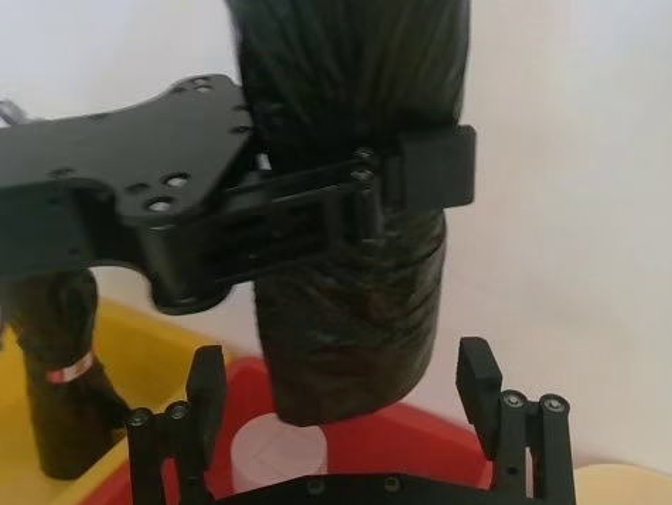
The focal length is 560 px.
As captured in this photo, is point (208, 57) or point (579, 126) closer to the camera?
point (579, 126)

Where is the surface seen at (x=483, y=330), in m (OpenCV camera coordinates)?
(0.080, 0.042, 0.305)

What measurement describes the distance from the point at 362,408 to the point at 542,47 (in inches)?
6.69

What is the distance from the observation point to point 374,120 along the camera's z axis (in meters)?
0.119

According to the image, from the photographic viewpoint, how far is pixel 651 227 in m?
0.250

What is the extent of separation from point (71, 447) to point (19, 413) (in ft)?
0.299

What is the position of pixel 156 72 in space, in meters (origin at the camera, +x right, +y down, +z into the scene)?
(-0.109, -0.109, 0.331)

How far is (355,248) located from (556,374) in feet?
0.710

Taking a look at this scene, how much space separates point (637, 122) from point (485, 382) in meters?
0.146

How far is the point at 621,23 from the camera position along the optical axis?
0.223 m

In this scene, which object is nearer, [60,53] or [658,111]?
[658,111]

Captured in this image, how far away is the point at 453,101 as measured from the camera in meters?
0.124

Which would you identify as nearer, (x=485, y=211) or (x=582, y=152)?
(x=582, y=152)

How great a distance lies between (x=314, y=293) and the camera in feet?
0.497

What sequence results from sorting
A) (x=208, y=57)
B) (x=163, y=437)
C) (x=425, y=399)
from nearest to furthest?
(x=163, y=437), (x=208, y=57), (x=425, y=399)

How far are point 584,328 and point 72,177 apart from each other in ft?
0.818

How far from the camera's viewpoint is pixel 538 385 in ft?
0.997

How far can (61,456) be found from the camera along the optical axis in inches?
13.60

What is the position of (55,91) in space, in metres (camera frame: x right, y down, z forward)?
(-0.193, -0.111, 0.372)

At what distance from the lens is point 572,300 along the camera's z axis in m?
0.278

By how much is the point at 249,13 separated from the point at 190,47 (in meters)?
0.229

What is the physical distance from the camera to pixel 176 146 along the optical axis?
0.129 meters

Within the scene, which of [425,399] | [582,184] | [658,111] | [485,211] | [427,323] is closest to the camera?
[427,323]
